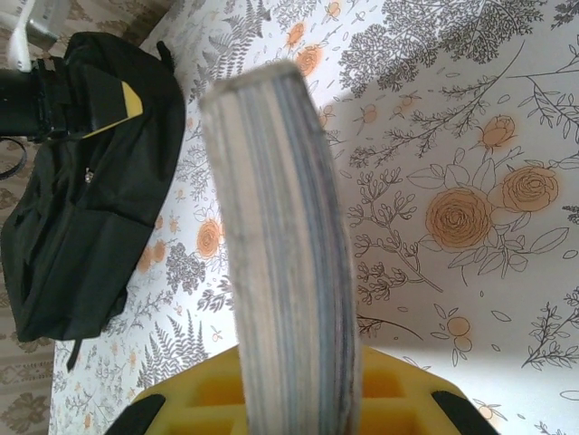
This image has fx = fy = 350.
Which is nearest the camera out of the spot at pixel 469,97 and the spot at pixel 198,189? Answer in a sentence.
Of the spot at pixel 469,97 and the spot at pixel 198,189, the shallower in depth is the spot at pixel 469,97.
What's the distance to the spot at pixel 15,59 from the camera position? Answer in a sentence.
In camera coordinates, the spot at pixel 15,59 has a depth of 30.0 cm.
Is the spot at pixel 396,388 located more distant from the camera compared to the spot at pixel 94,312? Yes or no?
no
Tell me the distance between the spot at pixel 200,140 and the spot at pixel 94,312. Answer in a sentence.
The Euclidean distance from the spot at pixel 200,140 to the spot at pixel 94,312 measures 28.0 cm.
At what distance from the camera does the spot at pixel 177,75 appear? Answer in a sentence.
The depth of the spot at pixel 177,75 is 49.6 cm.
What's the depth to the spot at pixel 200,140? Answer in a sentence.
The picture puts the spot at pixel 200,140 at a depth of 43.2 cm.
